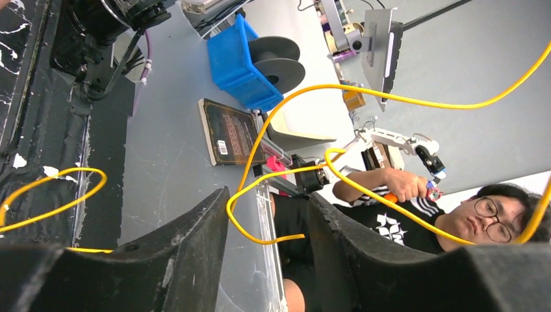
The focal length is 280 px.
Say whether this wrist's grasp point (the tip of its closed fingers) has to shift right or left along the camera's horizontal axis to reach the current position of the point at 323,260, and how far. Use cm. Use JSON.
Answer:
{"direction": "right", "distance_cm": 2.2}

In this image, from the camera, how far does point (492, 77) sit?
7.817 ft

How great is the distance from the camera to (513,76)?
2336mm

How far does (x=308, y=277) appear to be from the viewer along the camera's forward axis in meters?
0.880

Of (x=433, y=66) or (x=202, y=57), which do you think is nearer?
(x=202, y=57)

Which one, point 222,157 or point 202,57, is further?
point 202,57

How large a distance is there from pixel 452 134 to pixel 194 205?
2.623 metres

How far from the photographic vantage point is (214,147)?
58.6cm

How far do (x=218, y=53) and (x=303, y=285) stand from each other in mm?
700

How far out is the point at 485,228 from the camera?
708mm

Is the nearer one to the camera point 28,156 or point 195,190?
point 28,156

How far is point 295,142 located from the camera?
7.055ft

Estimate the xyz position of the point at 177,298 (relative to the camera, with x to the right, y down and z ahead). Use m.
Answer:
(-0.023, 0.034, 0.068)

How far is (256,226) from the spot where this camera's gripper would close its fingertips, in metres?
0.546

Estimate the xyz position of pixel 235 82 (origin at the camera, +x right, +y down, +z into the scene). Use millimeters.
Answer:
(-86, -187, 694)

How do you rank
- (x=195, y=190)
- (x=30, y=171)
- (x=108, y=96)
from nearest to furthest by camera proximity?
(x=30, y=171)
(x=108, y=96)
(x=195, y=190)

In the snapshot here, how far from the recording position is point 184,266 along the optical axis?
7.4 cm

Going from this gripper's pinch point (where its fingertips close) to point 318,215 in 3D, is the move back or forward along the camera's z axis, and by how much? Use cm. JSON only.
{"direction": "back", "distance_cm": 4.0}

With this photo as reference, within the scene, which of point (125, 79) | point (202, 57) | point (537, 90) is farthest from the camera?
point (537, 90)

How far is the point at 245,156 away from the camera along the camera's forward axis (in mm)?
681

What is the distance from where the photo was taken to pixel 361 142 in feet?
3.288

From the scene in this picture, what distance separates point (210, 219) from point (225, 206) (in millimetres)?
31

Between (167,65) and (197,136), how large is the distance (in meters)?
0.147

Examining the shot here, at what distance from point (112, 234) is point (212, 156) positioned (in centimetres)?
27.3

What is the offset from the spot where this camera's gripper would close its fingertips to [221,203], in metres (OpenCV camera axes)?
(-0.019, 0.002, -0.027)

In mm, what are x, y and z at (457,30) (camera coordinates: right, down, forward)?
(1694, -1166, 2518)
